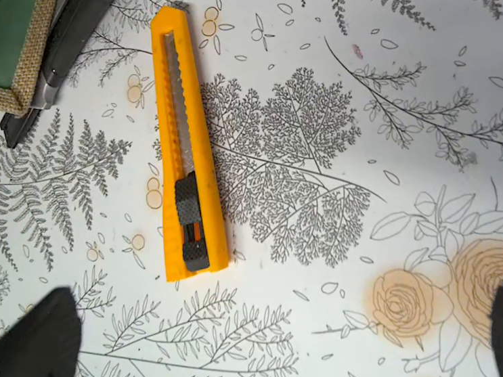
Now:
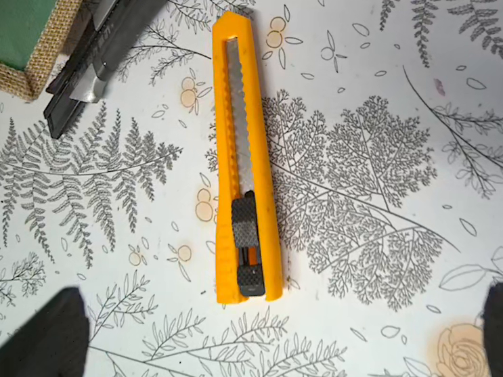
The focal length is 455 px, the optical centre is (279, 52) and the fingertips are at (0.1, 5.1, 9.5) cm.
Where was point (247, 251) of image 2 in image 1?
[190, 227]
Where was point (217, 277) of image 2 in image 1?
[165, 256]
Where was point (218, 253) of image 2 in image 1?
[165, 234]
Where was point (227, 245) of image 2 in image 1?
[172, 224]
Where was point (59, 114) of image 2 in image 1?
[14, 126]
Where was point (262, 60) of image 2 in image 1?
[198, 49]
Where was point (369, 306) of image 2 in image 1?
[309, 267]
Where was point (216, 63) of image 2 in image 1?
[156, 56]
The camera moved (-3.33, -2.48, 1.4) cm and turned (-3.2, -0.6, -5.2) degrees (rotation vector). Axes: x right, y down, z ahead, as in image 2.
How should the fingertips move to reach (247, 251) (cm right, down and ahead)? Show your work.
In image 1: (190, 227)
Lens distortion: small
Corrected for the turn = (190, 227) rotated by (3.2, 0.6, 5.2) degrees = (183, 190)
Disparity in x = 183 - 247 = -64 px
Pixels from centre = 183 - 279 = -96 px
Depth = (focal length × move right - pixels from centre × move ahead) / disparity = (455 × (-3.33) - (-96) × 1.4) / (-64) = (-1515.15 - (-134.4)) / (-64) = -1380.75 / (-64) = 21.6 cm
Right of the camera ≈ -1.6 cm
Down from the camera ≈ 8.9 cm
Offset = (right, down, depth) - fingertips = (-1.6, 8.9, 21.6) - (0.1, 5.1, 9.5) = (-1.7, 3.8, 12.1) cm
Between the fingers? no
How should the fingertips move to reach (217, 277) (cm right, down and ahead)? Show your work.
In image 1: (165, 256)
Lens distortion: small
Corrected for the turn = (165, 256) rotated by (3.2, 0.6, 5.2) degrees = (156, 215)
Disparity in y = 215 - 277 = -62 px
Pixels from centre = 215 - 52 = 163 px
Depth = (focal length × move down - pixels from centre × move ahead) / disparity = (455 × (-2.48) - 163 × 1.4) / (-62) = (-1128.4 - 228.2) / (-62) = -1356.6 / (-62) = 21.9 cm
Right of the camera ≈ -3.0 cm
Down from the camera ≈ 10.1 cm
Offset = (right, down, depth) - fingertips = (-3.0, 10.1, 21.9) - (0.1, 5.1, 9.5) = (-3.1, 5.0, 12.4) cm
Between the fingers? no
